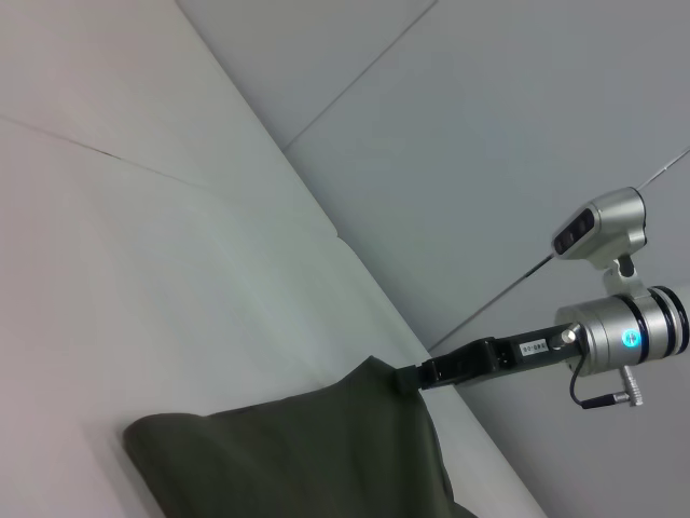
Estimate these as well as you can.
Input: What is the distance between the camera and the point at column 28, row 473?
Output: From the viewpoint of this photo, the point at column 28, row 473 is 26.1 centimeters away.
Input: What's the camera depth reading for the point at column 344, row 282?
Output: From the viewpoint of this photo, the point at column 344, row 282 is 77.4 centimeters away.
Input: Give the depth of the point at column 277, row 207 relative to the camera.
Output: In camera coordinates, the point at column 277, row 207 has a depth of 76.1 centimeters.
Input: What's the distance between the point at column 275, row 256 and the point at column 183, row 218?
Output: The vector from the point at column 275, row 256 to the point at column 183, row 218 has a length of 13.1 centimeters.
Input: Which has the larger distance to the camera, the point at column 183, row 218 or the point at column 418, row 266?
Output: Of the two, the point at column 183, row 218 and the point at column 418, row 266, the farther is the point at column 418, row 266.
